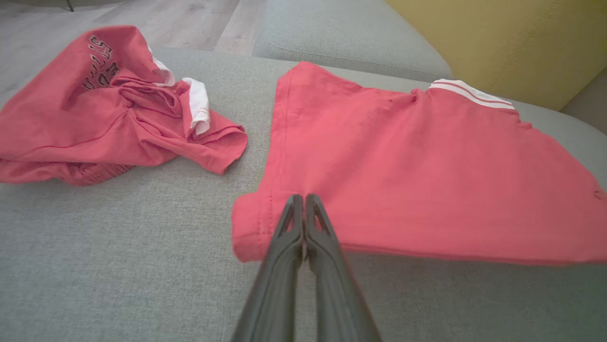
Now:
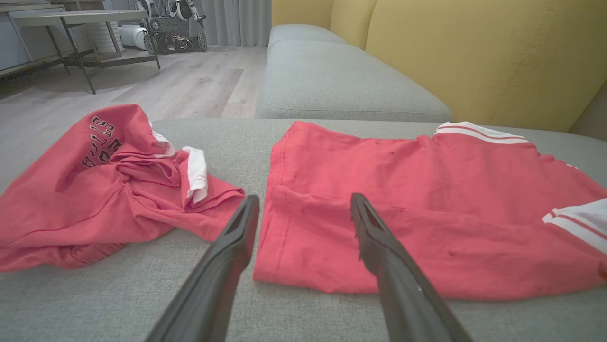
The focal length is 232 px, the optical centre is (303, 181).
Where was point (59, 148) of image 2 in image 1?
[58, 66]
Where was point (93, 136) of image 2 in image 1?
[92, 56]
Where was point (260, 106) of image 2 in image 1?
[259, 44]
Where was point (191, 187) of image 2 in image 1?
[194, 118]
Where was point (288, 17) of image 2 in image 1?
out of view
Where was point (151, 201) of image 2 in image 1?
[155, 129]
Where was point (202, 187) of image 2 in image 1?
[205, 120]
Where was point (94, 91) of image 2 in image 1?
[71, 8]
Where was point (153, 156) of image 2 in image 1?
[154, 84]
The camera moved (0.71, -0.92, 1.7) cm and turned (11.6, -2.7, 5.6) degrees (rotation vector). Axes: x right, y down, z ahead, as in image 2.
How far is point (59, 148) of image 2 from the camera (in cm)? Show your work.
Match in image 1: (58, 66)
Lens distortion: too large to triangulate
Estimated depth ≈ 19.8 cm
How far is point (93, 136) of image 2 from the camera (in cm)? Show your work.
Match in image 1: (92, 56)
Lens distortion: too large to triangulate
Estimated depth ≈ 21.2 cm
